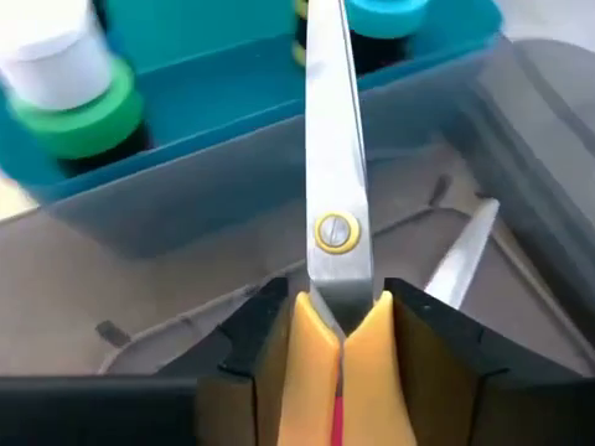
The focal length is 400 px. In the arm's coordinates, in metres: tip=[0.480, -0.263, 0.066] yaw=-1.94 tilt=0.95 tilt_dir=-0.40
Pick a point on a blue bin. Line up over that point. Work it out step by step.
Blue bin: pixel (233, 100)
Spot straight below the gripper: (336, 294)
Error right in the image ≈ -0.042 m
Error up in the image ≈ 0.119 m
Image right, in the arm's axes = (cos(yaw), sin(yaw)) = (cos(-1.94), sin(-1.94)) = (-0.361, -0.933)
Image up, in the arm's axes = (-sin(yaw), cos(yaw)) = (0.933, -0.361)
Move = error right × image right + error up × image up = -0.042 × (-0.361, -0.933) + 0.119 × (0.933, -0.361) = (0.126, -0.004) m
Goal = tip + move = (0.480, -0.263) + (0.126, -0.004) = (0.606, -0.267) m
Distance to move = √(0.126² + (-0.004)²) = 0.126 m
Already lined up (within 0.02 m)? 0.126 ≥ 0.02, so no
